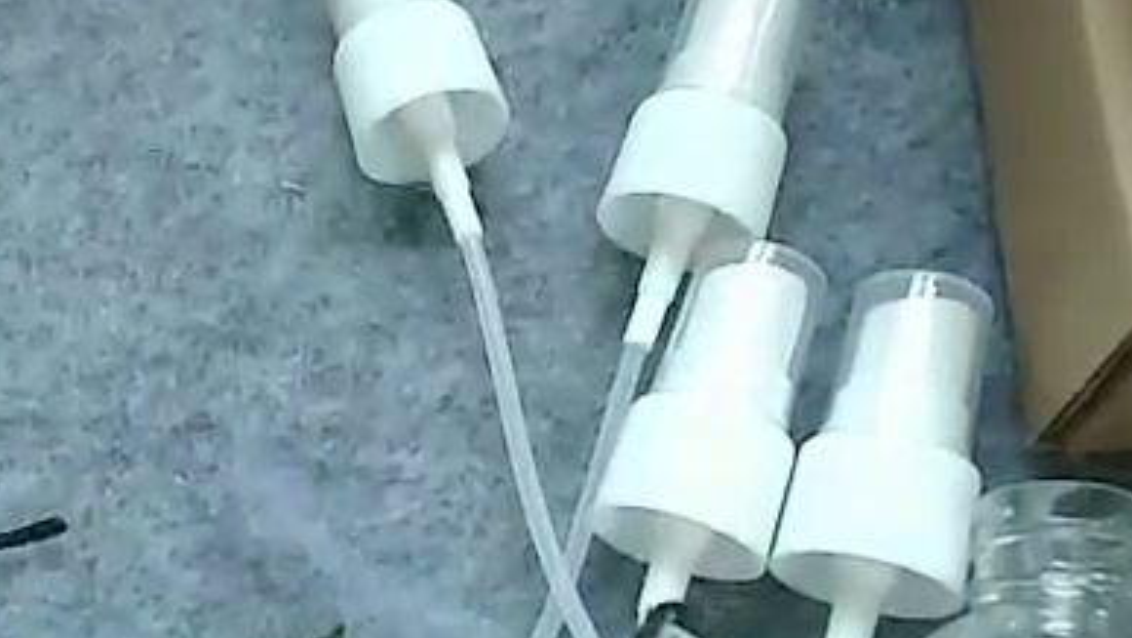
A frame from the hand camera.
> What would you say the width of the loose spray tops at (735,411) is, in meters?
0.018 m
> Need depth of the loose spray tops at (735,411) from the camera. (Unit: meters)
About 0.165 m from the camera.
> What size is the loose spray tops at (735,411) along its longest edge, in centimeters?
Around 4.6 cm, longest side.
